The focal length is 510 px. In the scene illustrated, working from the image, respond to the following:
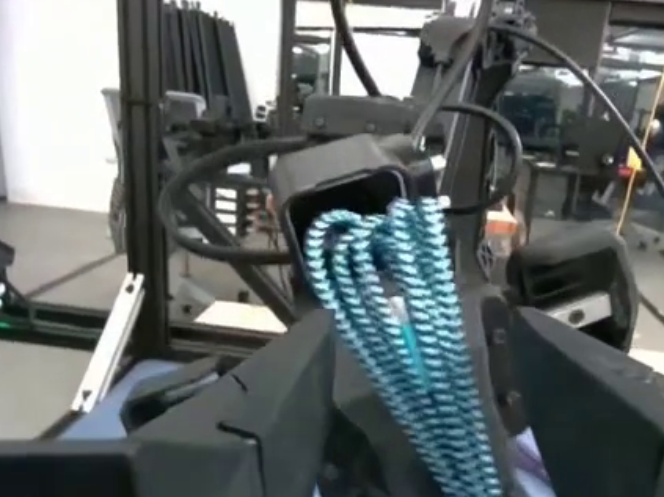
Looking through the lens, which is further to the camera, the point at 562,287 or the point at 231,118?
the point at 231,118

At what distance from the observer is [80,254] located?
10.784 ft

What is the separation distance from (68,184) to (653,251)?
4.510m

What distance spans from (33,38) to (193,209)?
13.008 feet

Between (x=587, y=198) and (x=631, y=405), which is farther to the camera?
(x=587, y=198)

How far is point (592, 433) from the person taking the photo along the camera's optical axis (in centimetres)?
7.2

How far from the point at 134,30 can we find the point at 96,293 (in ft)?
8.121

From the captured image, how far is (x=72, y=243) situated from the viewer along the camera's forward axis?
3472 millimetres

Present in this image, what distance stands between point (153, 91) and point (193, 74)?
3.017 meters

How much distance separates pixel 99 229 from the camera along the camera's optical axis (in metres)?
3.782

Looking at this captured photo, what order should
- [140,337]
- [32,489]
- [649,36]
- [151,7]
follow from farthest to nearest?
[649,36] → [140,337] → [151,7] → [32,489]

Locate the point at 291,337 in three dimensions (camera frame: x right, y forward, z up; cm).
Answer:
(-0.7, 9.0, -1.5)

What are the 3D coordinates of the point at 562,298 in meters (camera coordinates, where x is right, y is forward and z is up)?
(0.079, 0.167, -0.017)

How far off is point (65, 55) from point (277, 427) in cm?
432.8

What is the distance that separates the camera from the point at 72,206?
407.4 centimetres

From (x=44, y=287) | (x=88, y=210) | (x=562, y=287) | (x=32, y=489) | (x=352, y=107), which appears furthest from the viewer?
(x=88, y=210)

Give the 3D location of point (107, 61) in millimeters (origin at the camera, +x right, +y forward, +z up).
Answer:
(-1537, 3719, 1291)

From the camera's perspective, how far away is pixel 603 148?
3.339 m

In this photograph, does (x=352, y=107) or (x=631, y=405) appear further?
(x=352, y=107)

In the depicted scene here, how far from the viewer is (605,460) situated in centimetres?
6.9

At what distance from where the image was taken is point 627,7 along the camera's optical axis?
346.9 centimetres

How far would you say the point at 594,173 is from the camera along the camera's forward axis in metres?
3.402

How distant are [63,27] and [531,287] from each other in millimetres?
4284
